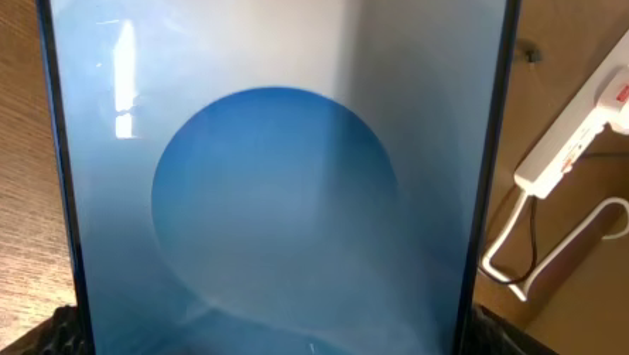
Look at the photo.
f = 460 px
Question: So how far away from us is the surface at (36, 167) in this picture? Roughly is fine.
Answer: about 21 centimetres

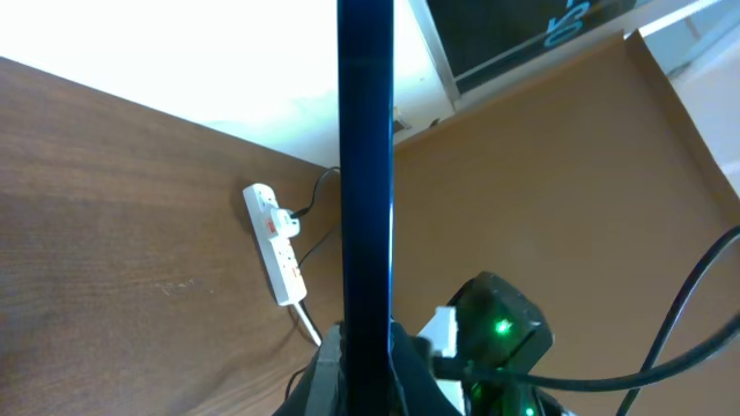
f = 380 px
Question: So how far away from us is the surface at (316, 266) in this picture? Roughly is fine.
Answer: about 75 centimetres

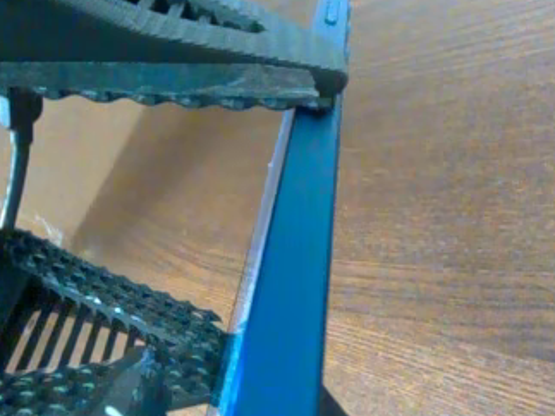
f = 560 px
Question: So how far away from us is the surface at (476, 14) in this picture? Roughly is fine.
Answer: about 38 centimetres

